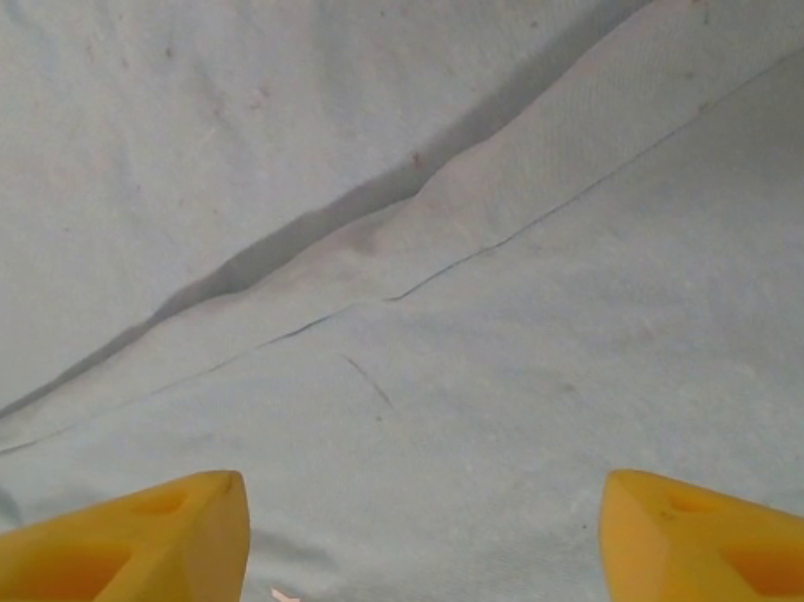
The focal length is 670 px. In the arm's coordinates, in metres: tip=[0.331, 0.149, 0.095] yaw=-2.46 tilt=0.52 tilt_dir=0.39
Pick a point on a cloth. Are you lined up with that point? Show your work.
Cloth: pixel (690, 272)
Spot straight below the gripper: (582, 309)
Error right in the picture ≈ 0.022 m
Error up in the picture ≈ 0.013 m
Picture right, in the arm's axes = (cos(yaw), sin(yaw)) = (cos(-2.46), sin(-2.46)) = (-0.777, -0.630)
Picture up, in the arm's axes = (-sin(yaw), cos(yaw)) = (0.630, -0.777)
Move = error right × picture right + error up × picture up = 0.022 × (-0.777, -0.630) + 0.013 × (0.630, -0.777) = (-0.009, -0.024) m
New position = tip + move = (0.331, 0.149) + (-0.009, -0.024) = (0.322, 0.125) m
Length of the move = √((-0.009)² + (-0.024)²) = 0.026 m
Lined up (within 0.02 m)? 0.026 ≥ 0.02, so no
